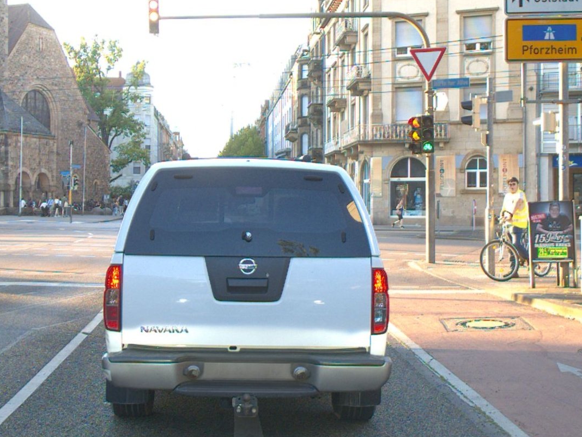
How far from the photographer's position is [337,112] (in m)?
66.6

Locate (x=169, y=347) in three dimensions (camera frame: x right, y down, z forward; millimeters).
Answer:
(-730, 732, 5264)

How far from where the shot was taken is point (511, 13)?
13.3 meters

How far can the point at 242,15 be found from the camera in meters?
21.1

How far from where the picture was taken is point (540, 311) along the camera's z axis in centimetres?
1130

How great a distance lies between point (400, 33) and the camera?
168 feet

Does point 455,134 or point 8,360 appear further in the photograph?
point 455,134

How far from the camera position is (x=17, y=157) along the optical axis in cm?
7422

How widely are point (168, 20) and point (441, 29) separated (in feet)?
102

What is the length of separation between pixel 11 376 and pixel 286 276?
333 centimetres

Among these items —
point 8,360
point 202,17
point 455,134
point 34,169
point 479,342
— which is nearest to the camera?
point 8,360

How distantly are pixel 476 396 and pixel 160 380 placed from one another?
3053 millimetres

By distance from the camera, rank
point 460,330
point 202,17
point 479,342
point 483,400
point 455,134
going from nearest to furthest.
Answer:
point 483,400 < point 479,342 < point 460,330 < point 202,17 < point 455,134

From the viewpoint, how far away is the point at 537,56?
13.3 metres

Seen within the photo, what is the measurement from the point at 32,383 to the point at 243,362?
264cm

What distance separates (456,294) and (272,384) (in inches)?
332

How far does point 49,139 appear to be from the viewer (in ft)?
258

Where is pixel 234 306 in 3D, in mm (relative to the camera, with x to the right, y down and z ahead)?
(-336, 499, 5231)

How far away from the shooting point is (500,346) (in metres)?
9.12

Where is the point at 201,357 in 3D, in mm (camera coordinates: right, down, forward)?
(-534, 785, 5239)

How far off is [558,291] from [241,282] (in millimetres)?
8367

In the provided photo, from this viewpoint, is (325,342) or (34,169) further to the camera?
(34,169)

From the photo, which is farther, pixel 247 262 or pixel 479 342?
pixel 479 342
